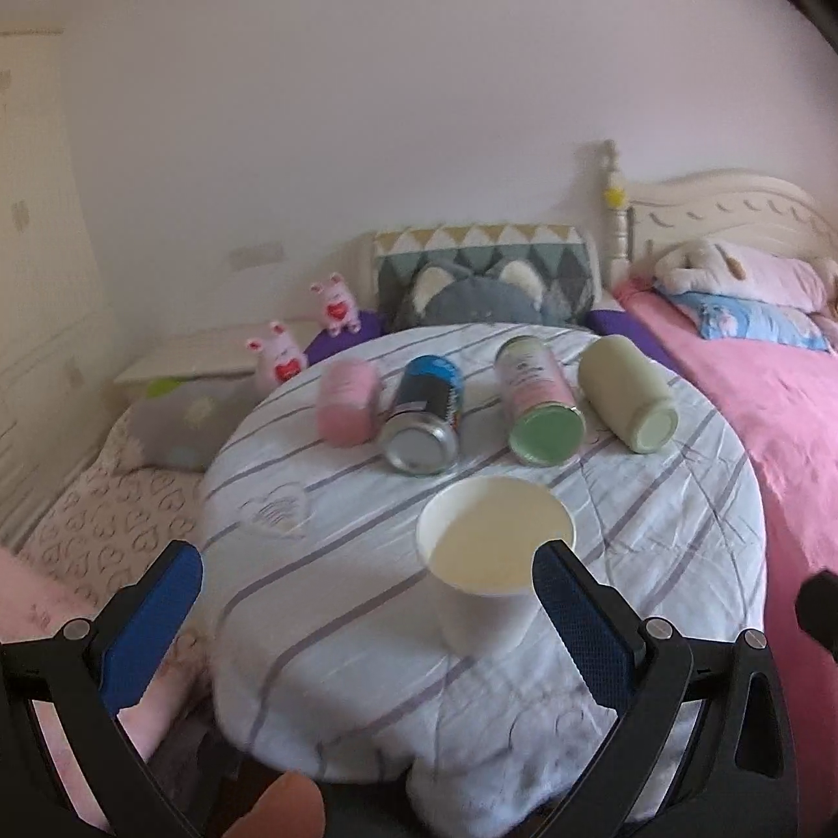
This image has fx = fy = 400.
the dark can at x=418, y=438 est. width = 0.058 m.
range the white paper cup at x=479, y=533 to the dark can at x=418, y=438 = 0.142 m.
